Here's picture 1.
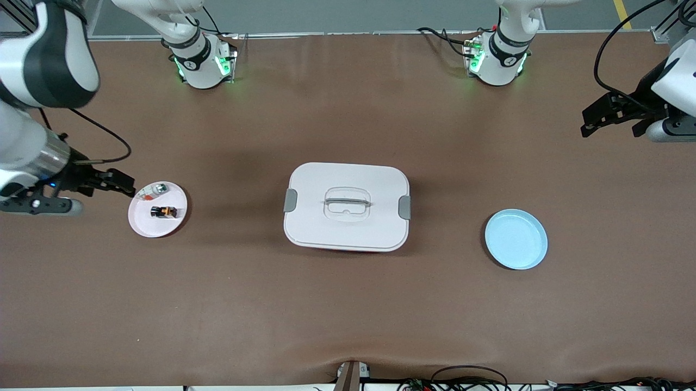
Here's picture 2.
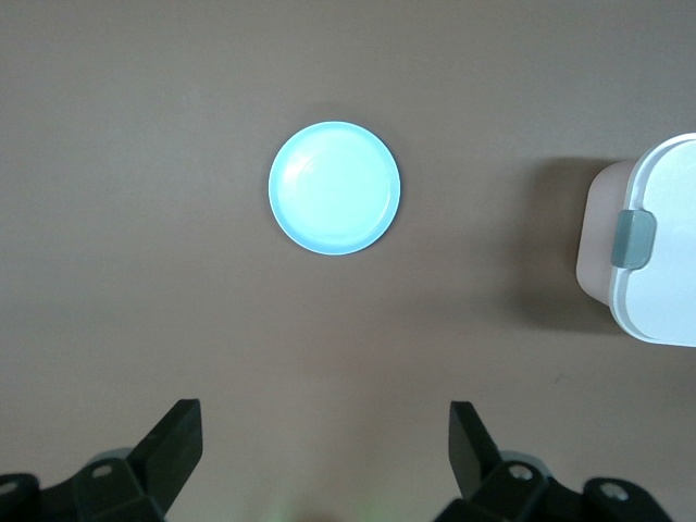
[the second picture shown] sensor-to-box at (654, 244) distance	46 centimeters
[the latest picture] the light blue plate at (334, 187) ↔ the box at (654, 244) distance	40 centimeters
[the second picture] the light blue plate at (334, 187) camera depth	61 centimeters
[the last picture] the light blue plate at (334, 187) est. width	19 centimeters
